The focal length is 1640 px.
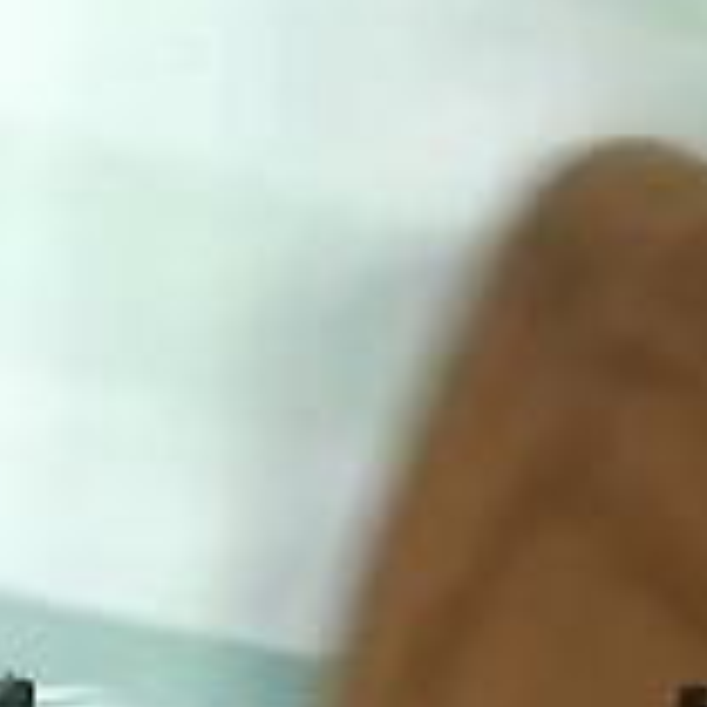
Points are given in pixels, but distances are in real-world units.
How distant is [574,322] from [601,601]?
1.92 inches

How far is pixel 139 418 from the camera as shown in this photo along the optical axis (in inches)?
10.70

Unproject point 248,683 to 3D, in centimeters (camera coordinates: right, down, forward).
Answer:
(-1.8, 5.7, 28.0)

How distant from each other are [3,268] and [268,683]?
8.3 centimetres

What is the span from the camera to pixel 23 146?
10.36 inches

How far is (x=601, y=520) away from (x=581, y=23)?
82 millimetres

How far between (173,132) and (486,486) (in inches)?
3.05

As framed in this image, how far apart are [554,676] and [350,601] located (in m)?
0.04

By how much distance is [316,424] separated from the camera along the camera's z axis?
0.27 meters

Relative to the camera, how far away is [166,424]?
27.2 centimetres

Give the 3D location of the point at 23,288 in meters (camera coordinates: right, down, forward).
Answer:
(-0.053, -0.010, 0.267)

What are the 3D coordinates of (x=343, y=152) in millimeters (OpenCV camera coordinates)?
(-2, -32, 265)

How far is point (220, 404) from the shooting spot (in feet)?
0.89

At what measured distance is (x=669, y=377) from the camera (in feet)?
0.89

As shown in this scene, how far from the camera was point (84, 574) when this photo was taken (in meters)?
0.28

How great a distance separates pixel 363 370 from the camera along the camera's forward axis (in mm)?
271

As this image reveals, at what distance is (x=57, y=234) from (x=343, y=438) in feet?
0.19

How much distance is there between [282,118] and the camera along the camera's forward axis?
264 millimetres
